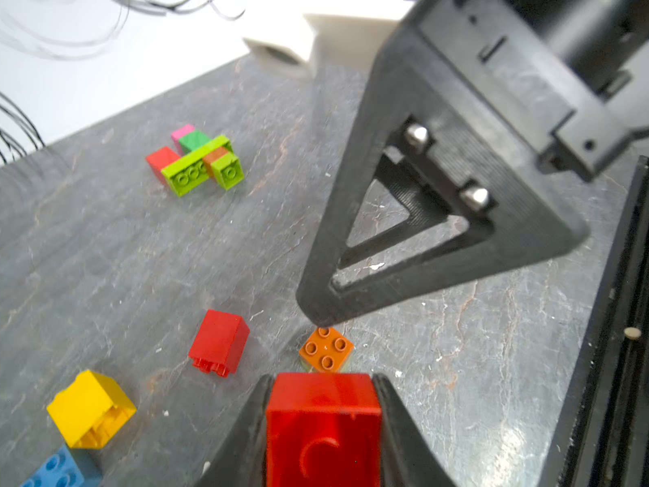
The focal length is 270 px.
**Point (161, 22) is how far from the camera?
(A) 90.1 cm
(B) 47.2 cm
(C) 24.7 cm
(D) 172.2 cm**
(B)

**What is the distance between the camera and point (100, 214)?
(A) 34.6 cm
(B) 73.3 cm
(C) 155.2 cm
(D) 16.4 cm**
(A)

**How much distance lies between point (614, 128) and point (161, 22), point to point?
(A) 63.0 cm
(B) 95.9 cm**
(A)

**Camera distance of point (231, 438)?
(A) 4.6 cm
(B) 10.1 cm
(C) 3.1 cm
(D) 6.8 cm**
(D)

**In terms of distance to the camera, which is greater: point (318, 116) or point (489, 109)?
(A) point (318, 116)
(B) point (489, 109)**
(A)

**Can you tell how far point (375, 417) is from the camera?
(A) 26.2 cm
(B) 17.1 cm
(C) 11.2 cm
(D) 7.3 cm**
(D)

**Please estimate how far point (100, 214) lies from point (231, 438).
(A) 173.5 cm
(B) 105.6 cm
(C) 39.1 cm
(D) 64.3 cm**
(C)

